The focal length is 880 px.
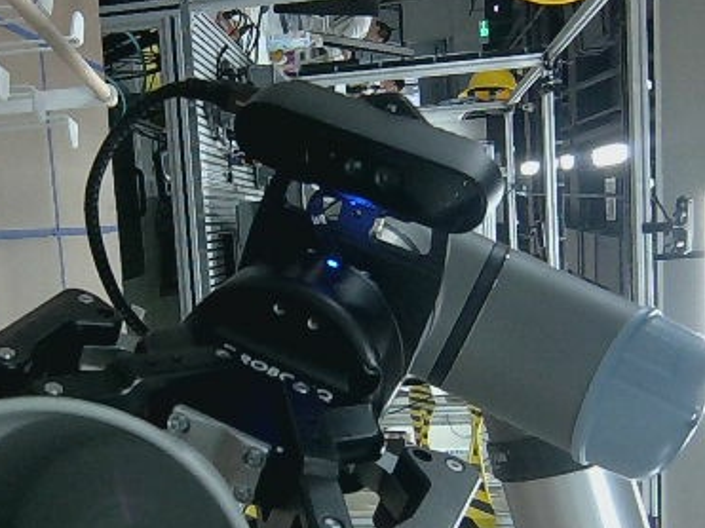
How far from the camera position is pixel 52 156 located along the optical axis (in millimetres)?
1088

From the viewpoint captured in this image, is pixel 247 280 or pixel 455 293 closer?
pixel 247 280

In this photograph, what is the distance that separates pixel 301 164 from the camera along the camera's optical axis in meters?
0.275

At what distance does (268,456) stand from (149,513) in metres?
0.039

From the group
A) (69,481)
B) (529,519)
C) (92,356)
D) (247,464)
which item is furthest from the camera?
(529,519)

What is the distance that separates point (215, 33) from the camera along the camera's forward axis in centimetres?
213.2

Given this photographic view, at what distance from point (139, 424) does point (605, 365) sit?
0.263m

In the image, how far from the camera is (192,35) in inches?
75.89

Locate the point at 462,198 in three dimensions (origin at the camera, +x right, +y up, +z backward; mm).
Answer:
(33, 20, -274)

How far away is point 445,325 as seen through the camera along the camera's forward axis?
0.376 m

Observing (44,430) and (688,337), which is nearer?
(44,430)

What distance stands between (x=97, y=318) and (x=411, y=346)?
0.114m

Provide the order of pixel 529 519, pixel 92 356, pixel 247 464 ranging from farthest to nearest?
pixel 529 519, pixel 92 356, pixel 247 464

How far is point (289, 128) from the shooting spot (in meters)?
0.270

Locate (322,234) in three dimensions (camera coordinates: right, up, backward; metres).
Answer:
(-0.010, 0.010, -0.289)

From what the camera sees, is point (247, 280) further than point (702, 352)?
No

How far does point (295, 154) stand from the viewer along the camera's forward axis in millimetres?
274

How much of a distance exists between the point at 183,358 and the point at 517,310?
17.2 cm

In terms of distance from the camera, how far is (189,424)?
23.2 centimetres

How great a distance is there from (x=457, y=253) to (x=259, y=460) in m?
0.168

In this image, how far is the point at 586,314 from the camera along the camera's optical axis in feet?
1.224

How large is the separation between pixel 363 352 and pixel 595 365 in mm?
142

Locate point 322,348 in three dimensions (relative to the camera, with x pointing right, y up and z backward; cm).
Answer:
(-0.9, -2.6, -26.9)
